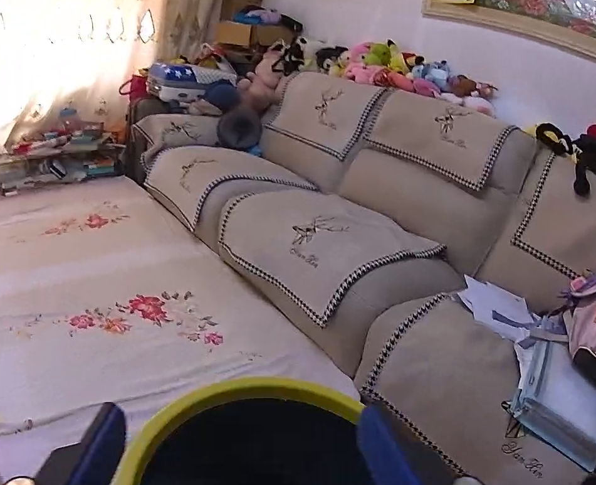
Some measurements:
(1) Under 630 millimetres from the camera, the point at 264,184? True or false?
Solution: false
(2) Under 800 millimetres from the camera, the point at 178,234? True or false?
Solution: false
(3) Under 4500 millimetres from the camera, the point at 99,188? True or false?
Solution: true
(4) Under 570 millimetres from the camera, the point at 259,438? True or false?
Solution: true
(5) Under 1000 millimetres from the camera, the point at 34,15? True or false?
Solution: false
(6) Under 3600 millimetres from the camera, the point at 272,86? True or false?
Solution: true
